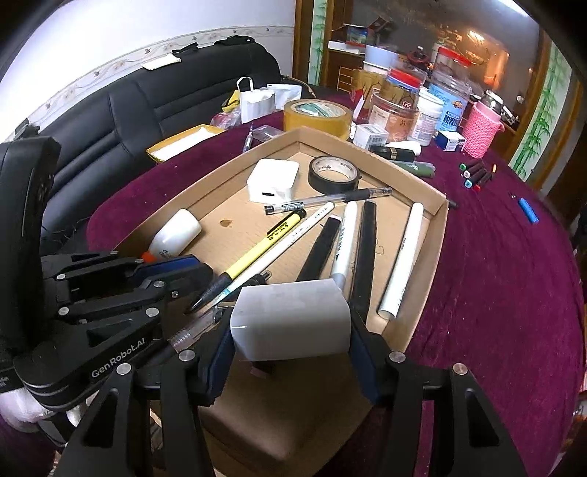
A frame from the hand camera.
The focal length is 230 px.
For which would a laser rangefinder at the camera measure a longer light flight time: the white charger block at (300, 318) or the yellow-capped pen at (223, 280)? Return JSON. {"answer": "the yellow-capped pen"}
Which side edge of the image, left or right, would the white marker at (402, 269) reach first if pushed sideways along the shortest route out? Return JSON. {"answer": "right"}
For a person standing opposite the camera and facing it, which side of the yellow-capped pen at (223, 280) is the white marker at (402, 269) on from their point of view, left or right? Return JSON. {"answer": "left"}
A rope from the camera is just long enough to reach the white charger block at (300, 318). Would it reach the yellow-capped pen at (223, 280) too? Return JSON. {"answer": "no"}
